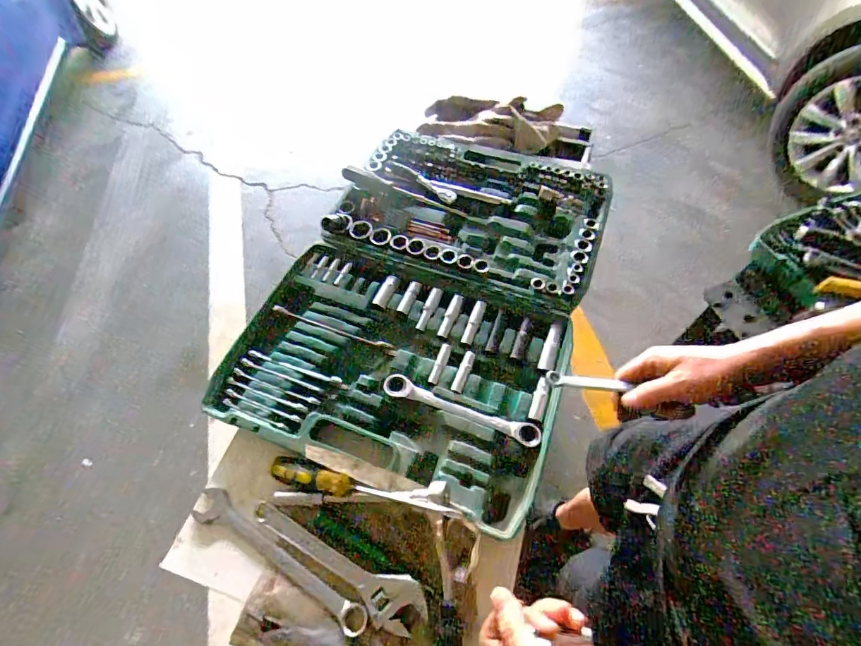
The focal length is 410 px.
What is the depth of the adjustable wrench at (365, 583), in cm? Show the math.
Edge pixels: (263, 503), (409, 635)
Physical span parallel to the image plane ≈ 22.8 cm
Span in the image = √((409 - 263)² + (635 - 503)²) = 197 px
Distance = focal length × physical span / span in the image = 410 × 22.8 / 197 = 47.5 cm
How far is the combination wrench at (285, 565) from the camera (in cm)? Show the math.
Edge pixels: (199, 496), (366, 626)
Physical span parallel to the image plane ≈ 25.2 cm
Span in the image = √((366 - 199)² + (626 - 496)²) = 212 px
Distance = focal length × physical span / span in the image = 410 × 25.2 / 212 = 48.7 cm
